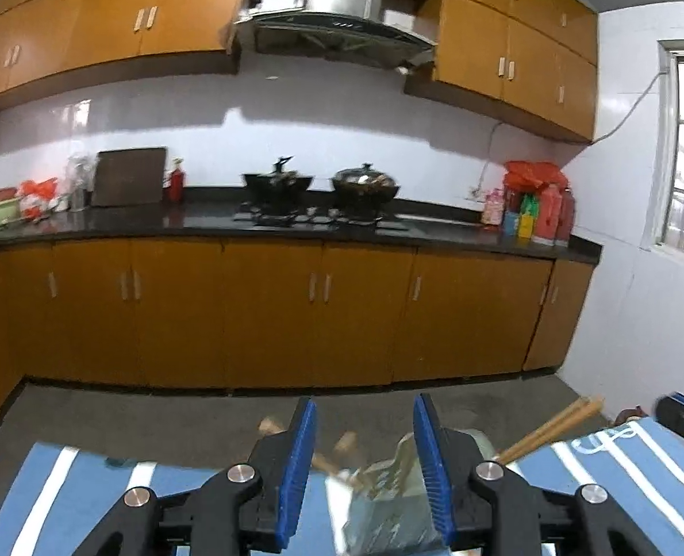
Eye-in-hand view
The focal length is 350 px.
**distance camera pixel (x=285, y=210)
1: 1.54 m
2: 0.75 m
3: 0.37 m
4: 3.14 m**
1: 1.54 m

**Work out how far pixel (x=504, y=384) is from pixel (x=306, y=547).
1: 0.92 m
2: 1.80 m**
2: 1.80 m

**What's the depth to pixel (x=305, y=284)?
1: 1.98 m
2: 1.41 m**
2: 1.41 m

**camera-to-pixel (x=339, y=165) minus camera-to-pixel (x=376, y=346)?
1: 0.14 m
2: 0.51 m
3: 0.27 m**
3: 0.27 m

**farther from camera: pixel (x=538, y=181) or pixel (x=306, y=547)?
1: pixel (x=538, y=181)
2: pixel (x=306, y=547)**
1: pixel (x=538, y=181)

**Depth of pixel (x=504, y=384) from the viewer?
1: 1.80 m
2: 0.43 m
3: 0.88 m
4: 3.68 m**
1: 1.80 m

